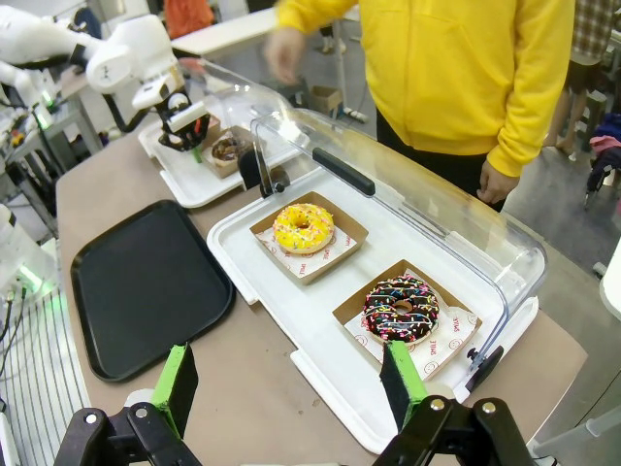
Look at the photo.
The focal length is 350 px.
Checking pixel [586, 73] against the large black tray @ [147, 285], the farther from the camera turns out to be pixel [586, 73].
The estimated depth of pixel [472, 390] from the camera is 34.0 centimeters.
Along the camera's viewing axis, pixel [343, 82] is 220.8 centimeters out.
